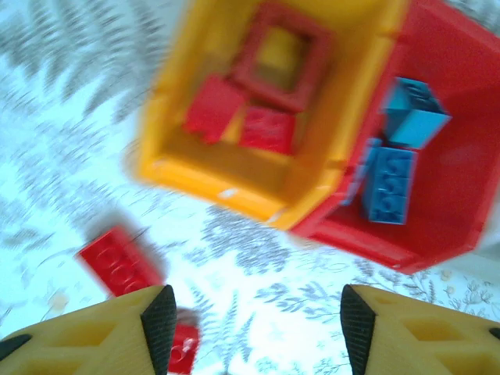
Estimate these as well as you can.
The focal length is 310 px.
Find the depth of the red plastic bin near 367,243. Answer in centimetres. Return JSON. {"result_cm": 24.0}
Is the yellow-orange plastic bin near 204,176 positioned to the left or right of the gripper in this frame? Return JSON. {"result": "left"}
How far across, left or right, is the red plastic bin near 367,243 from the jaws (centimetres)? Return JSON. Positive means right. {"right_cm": 8.9}
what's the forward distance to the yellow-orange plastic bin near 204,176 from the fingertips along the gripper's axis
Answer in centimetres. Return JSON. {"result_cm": 12.0}
